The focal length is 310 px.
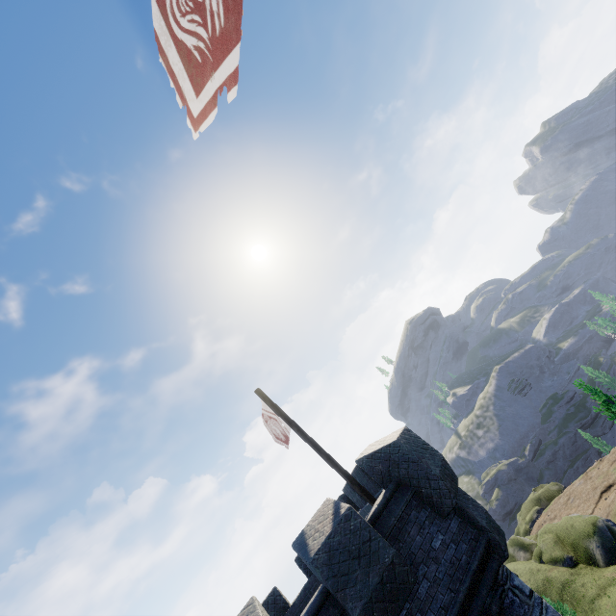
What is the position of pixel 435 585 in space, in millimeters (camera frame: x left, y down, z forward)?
(-2632, 5730, 6355)

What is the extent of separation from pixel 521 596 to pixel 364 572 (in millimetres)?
3698

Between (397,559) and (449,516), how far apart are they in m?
1.77

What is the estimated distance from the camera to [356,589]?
5.89 m

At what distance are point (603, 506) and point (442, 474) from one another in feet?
187

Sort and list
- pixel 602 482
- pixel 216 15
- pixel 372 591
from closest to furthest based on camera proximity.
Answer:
pixel 216 15
pixel 372 591
pixel 602 482

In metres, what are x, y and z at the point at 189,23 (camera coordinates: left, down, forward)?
(1.10, -2.63, 2.85)

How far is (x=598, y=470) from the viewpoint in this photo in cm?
5147

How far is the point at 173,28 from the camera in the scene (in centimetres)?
300

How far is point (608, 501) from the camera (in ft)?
139

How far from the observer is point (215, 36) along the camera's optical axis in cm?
270

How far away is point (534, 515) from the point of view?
58438mm

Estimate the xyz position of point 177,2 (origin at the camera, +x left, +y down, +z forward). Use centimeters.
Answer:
(120, -282, 284)

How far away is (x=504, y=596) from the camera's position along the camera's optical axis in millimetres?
6648

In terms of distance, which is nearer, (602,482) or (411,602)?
(411,602)

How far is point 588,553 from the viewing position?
31.4 meters

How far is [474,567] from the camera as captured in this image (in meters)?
6.52

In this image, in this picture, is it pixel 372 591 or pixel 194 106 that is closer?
pixel 194 106

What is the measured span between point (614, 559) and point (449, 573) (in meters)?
39.3

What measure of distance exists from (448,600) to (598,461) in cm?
6967

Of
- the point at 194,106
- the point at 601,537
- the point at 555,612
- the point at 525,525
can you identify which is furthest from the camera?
the point at 525,525

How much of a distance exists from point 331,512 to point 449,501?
273cm

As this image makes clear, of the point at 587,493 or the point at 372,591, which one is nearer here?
the point at 372,591
